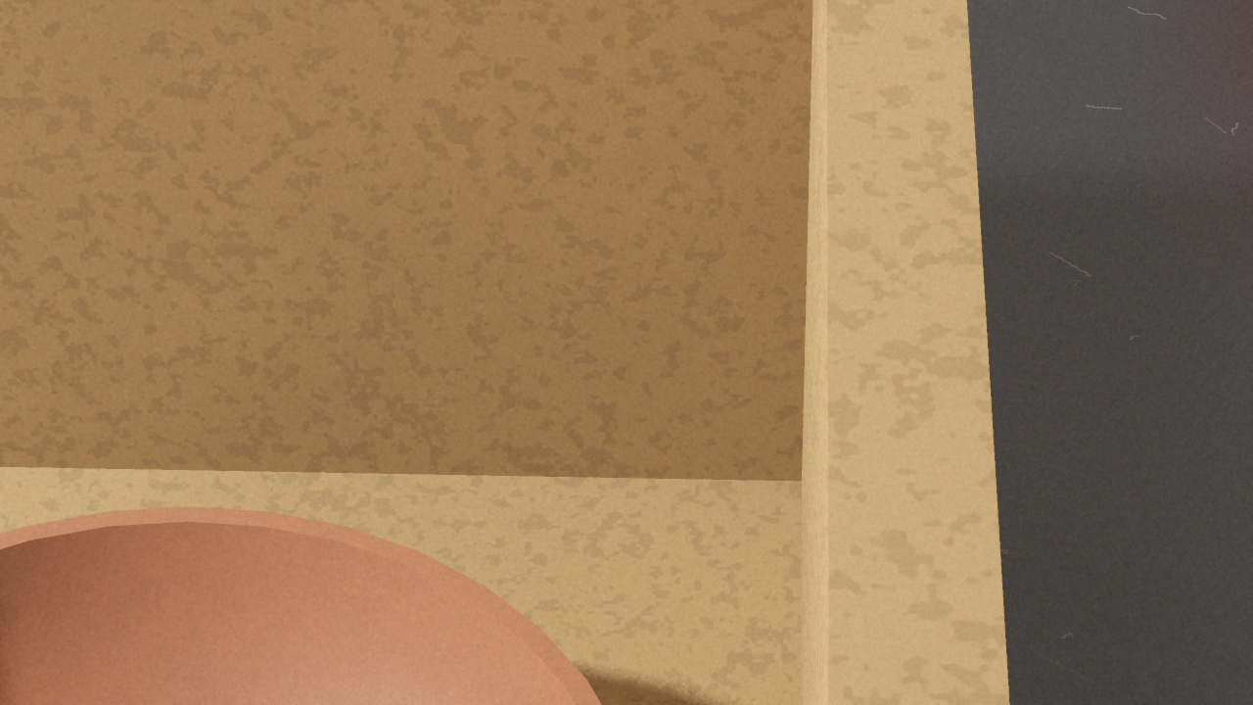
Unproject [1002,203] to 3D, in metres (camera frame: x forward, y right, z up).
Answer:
(0.554, 0.066, 0.026)

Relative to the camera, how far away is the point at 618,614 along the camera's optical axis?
0.476m

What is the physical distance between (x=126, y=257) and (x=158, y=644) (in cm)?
6.4

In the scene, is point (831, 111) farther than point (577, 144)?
No

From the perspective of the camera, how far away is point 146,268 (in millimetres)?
475

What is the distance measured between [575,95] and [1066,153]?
5.62 inches

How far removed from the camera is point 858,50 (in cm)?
29.9

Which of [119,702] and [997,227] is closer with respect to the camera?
[119,702]

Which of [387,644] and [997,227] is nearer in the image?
[387,644]

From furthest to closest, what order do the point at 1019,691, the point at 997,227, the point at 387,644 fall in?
the point at 997,227, the point at 1019,691, the point at 387,644

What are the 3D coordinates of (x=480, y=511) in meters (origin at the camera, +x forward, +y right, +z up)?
(0.494, -0.023, -0.025)

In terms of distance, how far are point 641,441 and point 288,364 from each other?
0.056 m

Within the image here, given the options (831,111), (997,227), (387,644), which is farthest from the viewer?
(997,227)

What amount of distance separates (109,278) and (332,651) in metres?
0.074

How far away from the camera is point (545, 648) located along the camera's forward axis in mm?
419

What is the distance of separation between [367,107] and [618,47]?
0.038 metres

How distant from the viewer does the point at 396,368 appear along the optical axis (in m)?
0.486

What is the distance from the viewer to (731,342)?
0.479 meters

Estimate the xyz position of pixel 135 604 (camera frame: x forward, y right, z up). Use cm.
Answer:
(44.2, -6.8, -3.5)

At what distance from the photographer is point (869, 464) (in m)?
0.256

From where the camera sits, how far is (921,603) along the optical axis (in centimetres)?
24.4

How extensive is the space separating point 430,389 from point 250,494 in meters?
0.034

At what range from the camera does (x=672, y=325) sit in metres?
0.478
